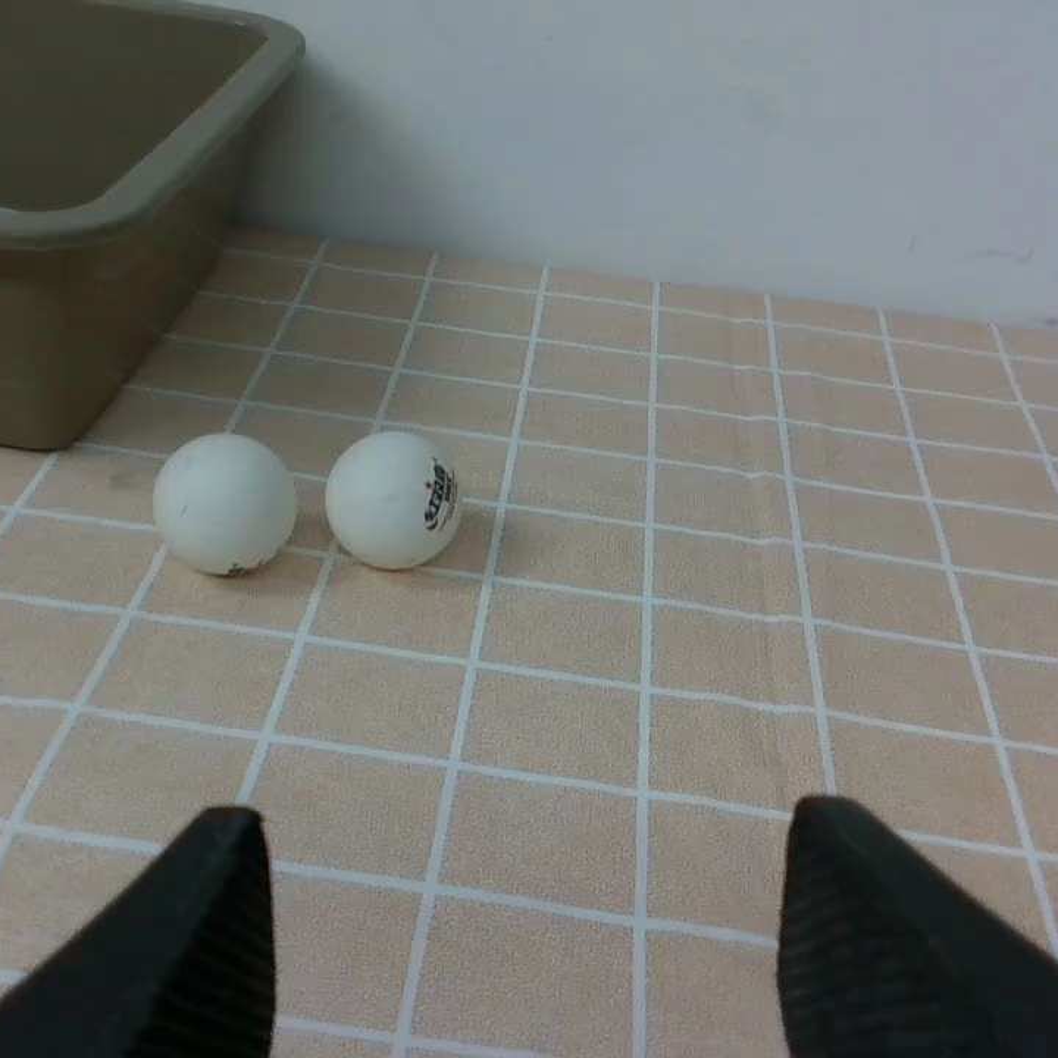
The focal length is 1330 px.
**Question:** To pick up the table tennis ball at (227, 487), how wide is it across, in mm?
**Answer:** That'd be about 40 millimeters.

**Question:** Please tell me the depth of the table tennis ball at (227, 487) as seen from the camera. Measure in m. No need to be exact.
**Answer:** Roughly 0.37 meters.

